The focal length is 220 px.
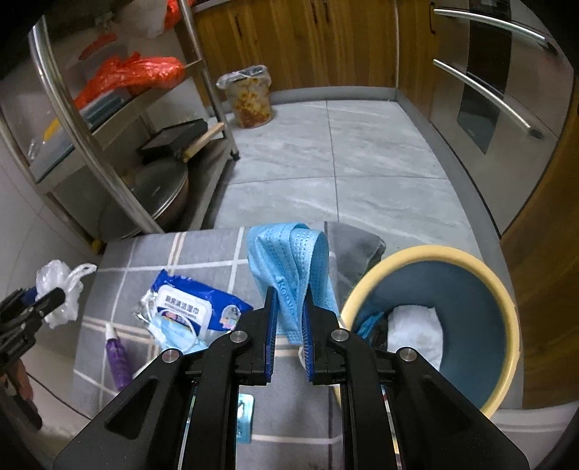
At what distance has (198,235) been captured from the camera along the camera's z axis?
368 millimetres

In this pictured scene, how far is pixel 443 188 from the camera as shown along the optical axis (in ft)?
2.086

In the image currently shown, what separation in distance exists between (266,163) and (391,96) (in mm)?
930

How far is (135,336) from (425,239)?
0.705 metres

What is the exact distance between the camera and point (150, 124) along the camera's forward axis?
0.736 meters

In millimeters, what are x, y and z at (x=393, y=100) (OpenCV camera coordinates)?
(637, -850, 1067)

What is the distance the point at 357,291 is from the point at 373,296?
0.166 ft

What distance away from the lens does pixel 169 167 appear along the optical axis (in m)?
0.547

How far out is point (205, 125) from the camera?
67.6cm

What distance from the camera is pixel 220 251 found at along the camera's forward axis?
34.1cm

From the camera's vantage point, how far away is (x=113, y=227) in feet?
1.464

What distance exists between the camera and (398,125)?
900 millimetres

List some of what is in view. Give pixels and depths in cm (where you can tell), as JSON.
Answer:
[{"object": "purple bottle", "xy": [118, 361], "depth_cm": 22.4}, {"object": "blue face mask", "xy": [289, 260], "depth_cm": 11.4}, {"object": "blister pack", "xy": [244, 415], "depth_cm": 19.1}, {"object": "blue wet-wipe pack", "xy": [188, 307], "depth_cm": 26.4}, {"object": "steel rack", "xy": [93, 153]}]

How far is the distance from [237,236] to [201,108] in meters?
1.266

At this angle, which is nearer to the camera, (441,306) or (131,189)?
(441,306)

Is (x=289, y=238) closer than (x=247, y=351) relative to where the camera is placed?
No

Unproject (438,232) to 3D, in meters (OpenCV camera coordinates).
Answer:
(0.434, -0.018, 0.547)

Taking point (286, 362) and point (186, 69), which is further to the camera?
point (186, 69)
